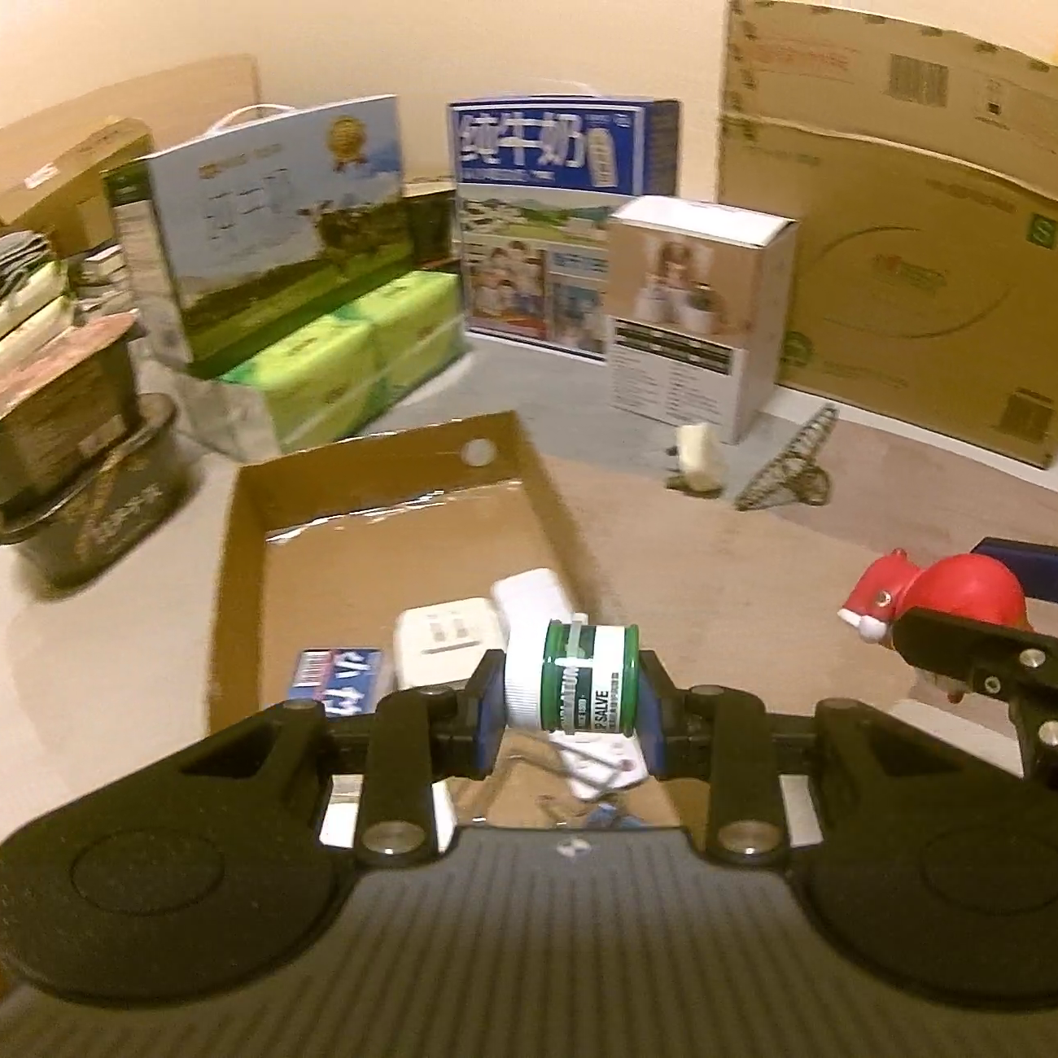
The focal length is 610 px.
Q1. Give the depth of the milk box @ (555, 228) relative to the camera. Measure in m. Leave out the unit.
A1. 0.561

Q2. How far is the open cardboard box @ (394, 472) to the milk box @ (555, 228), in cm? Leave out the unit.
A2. 30.6

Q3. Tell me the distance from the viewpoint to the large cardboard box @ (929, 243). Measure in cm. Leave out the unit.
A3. 43.5

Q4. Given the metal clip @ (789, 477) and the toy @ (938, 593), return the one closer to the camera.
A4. toy

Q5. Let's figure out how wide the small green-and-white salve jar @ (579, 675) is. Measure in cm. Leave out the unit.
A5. 3.0

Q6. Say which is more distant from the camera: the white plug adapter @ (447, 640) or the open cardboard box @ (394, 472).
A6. open cardboard box

